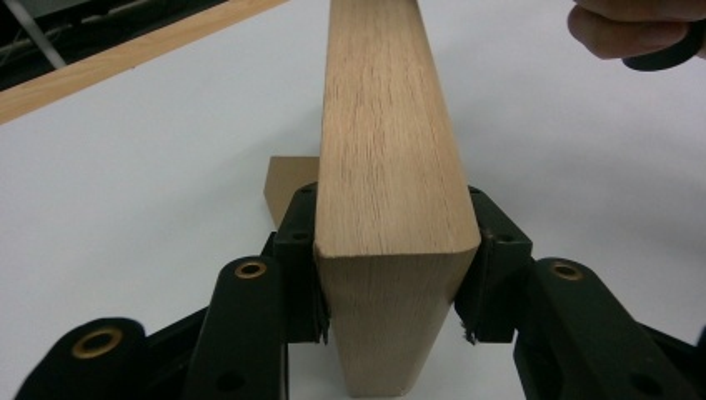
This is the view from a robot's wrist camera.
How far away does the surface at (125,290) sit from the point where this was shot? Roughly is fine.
7 inches.
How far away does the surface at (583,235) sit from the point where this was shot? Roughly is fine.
8 inches.
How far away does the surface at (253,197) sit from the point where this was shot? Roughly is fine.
9 inches.
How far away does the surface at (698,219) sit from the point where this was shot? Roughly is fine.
8 inches.
